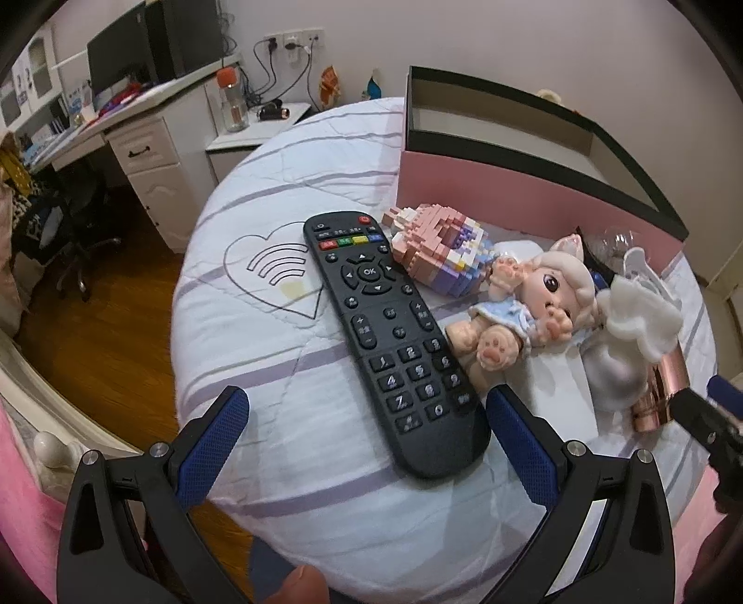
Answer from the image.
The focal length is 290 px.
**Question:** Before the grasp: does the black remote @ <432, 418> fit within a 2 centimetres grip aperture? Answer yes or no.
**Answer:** No.

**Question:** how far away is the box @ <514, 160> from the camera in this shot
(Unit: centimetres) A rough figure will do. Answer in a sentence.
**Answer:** Measured from the camera, the box @ <514, 160> is 14 centimetres away.

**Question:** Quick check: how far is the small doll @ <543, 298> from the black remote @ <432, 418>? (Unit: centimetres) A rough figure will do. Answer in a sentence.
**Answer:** As the crow flies, the small doll @ <543, 298> to the black remote @ <432, 418> is 7 centimetres.

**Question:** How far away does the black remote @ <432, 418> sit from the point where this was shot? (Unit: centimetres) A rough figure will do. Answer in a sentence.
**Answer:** Relative to the camera, the black remote @ <432, 418> sits at a depth of 10 centimetres.

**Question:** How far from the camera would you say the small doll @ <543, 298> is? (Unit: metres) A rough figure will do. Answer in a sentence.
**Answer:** Looking through the camera, the small doll @ <543, 298> is about 0.10 metres away.

